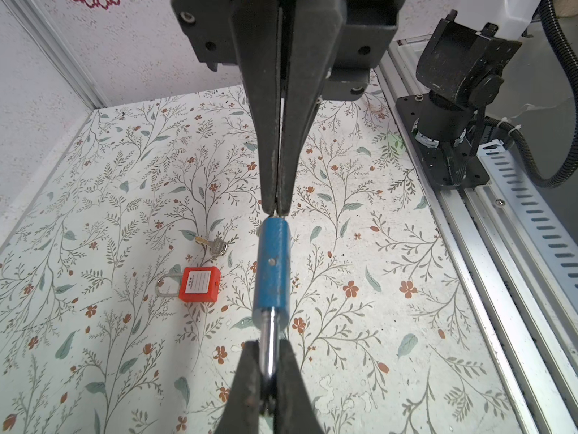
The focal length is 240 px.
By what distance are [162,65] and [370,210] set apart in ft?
2.018

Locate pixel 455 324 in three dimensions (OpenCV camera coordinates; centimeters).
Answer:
(17.2, 10.5, 27.3)

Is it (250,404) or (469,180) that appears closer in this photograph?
(250,404)

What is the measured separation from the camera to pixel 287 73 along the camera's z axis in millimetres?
98

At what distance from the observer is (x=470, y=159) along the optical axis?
0.365 m

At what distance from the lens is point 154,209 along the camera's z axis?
1.302ft

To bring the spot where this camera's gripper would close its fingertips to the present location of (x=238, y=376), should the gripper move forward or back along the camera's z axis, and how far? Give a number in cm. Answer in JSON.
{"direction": "back", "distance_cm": 2.1}

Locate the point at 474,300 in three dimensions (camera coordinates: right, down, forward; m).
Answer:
(0.198, 0.084, 0.283)

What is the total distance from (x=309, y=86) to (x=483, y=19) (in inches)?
11.85

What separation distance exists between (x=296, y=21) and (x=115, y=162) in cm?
53.5

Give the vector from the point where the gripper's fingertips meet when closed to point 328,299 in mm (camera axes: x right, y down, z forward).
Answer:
(55, 42, 202)

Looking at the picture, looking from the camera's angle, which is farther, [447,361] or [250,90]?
[447,361]

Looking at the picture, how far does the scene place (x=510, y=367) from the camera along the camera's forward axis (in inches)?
9.98

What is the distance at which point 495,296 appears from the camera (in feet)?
0.933

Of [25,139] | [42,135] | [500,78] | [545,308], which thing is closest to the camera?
[545,308]

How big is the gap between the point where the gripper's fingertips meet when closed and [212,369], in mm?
218

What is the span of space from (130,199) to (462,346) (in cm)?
50.7

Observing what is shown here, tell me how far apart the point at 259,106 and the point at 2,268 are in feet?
1.821

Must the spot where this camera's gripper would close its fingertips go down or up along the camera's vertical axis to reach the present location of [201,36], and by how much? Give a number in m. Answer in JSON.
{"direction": "up", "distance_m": 0.132}

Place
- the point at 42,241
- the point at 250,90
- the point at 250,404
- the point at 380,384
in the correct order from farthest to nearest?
the point at 42,241
the point at 380,384
the point at 250,90
the point at 250,404

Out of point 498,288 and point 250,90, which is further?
point 498,288

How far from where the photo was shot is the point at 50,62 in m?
0.533

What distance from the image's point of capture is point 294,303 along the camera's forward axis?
11.66 inches

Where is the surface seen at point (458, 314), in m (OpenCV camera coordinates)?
(0.178, 0.096, 0.278)

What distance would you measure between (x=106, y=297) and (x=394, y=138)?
502 millimetres

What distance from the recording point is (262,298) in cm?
8.2

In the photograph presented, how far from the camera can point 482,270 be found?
11.80 inches
